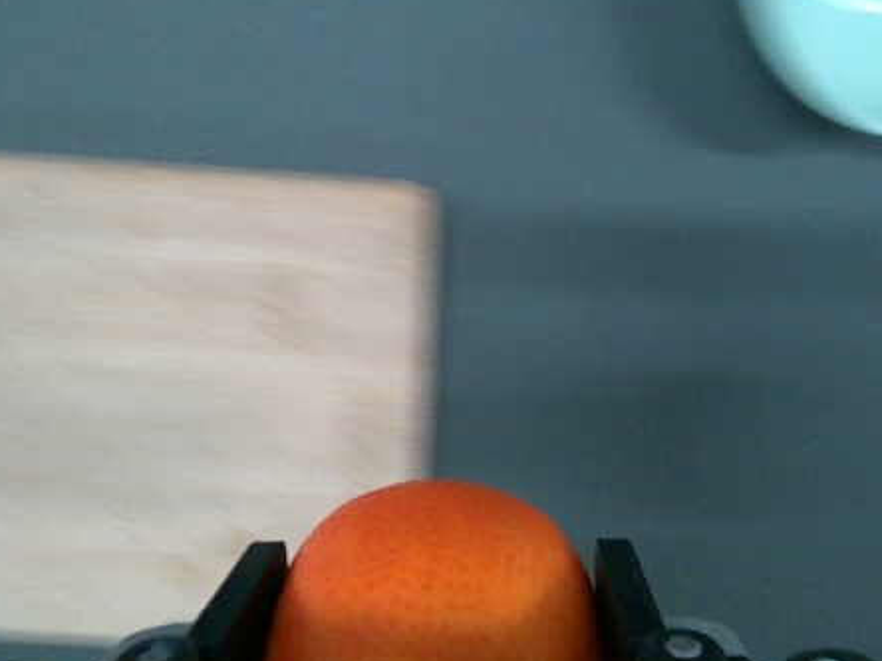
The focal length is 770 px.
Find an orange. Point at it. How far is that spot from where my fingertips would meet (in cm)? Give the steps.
Where the fingertips would meet: pixel (442, 607), depth ≈ 16.4 cm
Orange: pixel (434, 656), depth ≈ 11.5 cm
Ahead = object depth - fingertip depth = 11.5 - 16.4 = -4.9 cm
Right of the fingertips ≈ 0.2 cm
Down from the fingertips ≈ -1.1 cm
Distance = √(ahead² + right² + down²) = √((-4.9)² + 0.2² + (-1.1)²) = 5.0 cm
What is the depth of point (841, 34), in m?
0.290
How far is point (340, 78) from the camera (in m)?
0.302
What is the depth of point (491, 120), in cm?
31.0
